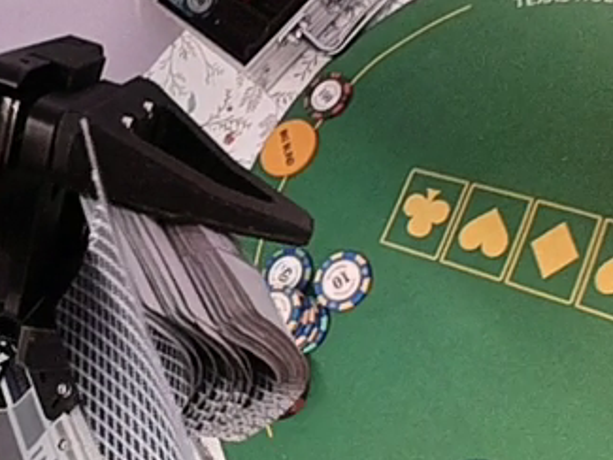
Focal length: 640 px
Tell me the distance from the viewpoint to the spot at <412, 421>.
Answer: Maybe 14.2 inches.
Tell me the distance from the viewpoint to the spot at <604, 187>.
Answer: Maybe 14.1 inches.
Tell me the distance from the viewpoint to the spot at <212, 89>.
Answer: Maybe 22.7 inches.
